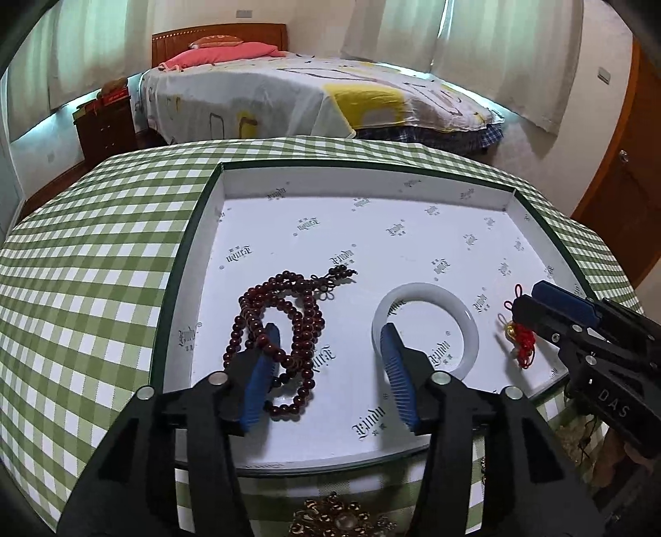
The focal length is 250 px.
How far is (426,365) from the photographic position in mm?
84

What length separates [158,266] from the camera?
15.5 cm

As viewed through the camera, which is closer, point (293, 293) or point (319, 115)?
point (293, 293)

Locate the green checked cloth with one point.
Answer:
[83,289]

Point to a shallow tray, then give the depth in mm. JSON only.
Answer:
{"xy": [181, 264], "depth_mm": 120}

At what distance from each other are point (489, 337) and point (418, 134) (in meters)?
0.589

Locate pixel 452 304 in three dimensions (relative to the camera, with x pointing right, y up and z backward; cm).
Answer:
(8.1, -2.5, -15.5)

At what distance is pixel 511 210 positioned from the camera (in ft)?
0.835

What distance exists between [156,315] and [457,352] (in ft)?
0.616

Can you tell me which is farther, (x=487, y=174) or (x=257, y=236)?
(x=487, y=174)

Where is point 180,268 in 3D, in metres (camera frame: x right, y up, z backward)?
(-0.080, -0.001, -0.118)

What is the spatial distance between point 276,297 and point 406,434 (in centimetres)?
10.5

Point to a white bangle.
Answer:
(425, 326)

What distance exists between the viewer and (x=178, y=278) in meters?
0.114

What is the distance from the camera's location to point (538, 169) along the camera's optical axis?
1103 millimetres

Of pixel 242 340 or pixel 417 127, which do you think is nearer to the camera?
pixel 242 340

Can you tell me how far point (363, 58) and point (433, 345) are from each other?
6.835 feet

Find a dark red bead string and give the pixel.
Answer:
(285, 326)

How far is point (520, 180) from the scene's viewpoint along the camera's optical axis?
0.438m

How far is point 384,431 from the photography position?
10.5 centimetres

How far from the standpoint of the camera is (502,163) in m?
1.276
